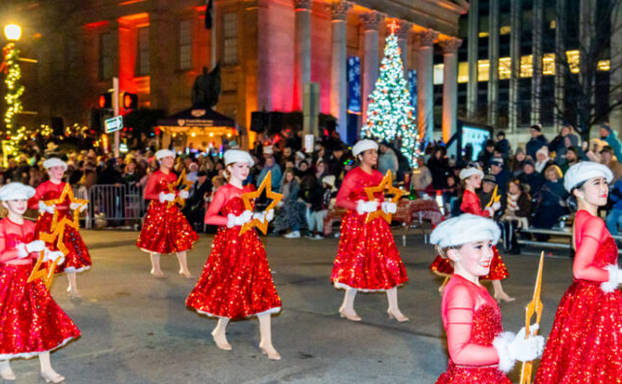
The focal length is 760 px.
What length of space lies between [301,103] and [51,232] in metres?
35.3

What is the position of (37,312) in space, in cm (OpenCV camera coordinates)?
(-219, 97, 622)

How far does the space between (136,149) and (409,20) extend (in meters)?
19.8

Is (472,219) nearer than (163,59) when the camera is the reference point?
Yes

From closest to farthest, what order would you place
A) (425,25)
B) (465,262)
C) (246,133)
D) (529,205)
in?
(465,262)
(529,205)
(246,133)
(425,25)

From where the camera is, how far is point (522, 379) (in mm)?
3339

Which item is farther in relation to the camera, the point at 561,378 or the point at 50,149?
the point at 50,149

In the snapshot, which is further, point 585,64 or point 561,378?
point 585,64

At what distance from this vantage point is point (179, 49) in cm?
4443

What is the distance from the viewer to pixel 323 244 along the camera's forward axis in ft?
54.5

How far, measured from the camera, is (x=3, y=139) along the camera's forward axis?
36670 millimetres

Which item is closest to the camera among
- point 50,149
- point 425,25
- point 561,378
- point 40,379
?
point 561,378

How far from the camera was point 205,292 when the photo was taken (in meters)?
7.31

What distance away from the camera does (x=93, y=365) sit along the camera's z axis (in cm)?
689

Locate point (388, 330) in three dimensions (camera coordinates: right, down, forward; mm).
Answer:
(843, 1499, 8233)

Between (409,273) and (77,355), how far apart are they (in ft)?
20.7

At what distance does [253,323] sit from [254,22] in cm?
3358

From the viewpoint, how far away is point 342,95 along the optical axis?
1677 inches

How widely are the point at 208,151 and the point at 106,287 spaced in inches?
761

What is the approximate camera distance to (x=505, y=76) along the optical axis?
260ft

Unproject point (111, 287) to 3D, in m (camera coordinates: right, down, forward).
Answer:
(-2.84, 1.36, 11.02)

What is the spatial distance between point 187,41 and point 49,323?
39428mm

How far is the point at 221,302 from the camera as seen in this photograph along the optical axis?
719 cm
